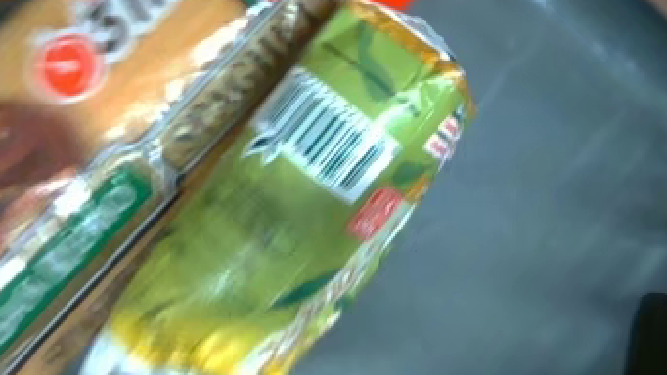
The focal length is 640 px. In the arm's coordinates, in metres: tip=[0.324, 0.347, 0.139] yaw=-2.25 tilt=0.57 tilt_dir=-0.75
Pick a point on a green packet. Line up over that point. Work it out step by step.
Green packet: at (253, 272)
Where the gripper would land: (281, 268)
Gap right in the picture ≈ -0.007 m
Gap up in the picture ≈ -0.001 m
Picture right, in the arm's axes = (cos(yaw), sin(yaw)) = (cos(-2.25), sin(-2.25)) = (-0.628, -0.778)
Picture up, in the arm's axes = (-sin(yaw), cos(yaw)) = (0.778, -0.628)
Move = gap right * picture right + gap up * picture up = -0.007 * (-0.628, -0.778) + (-0.001) * (0.778, -0.628) = (0.004, 0.006) m
New position = tip + move = (0.324, 0.347) + (0.004, 0.006) = (0.328, 0.353) m
Distance to move = sqrt(0.004^2 + 0.006^2) = 0.007 m
Already lined up (within 0.02 m)? 0.007 < 0.02, so yes
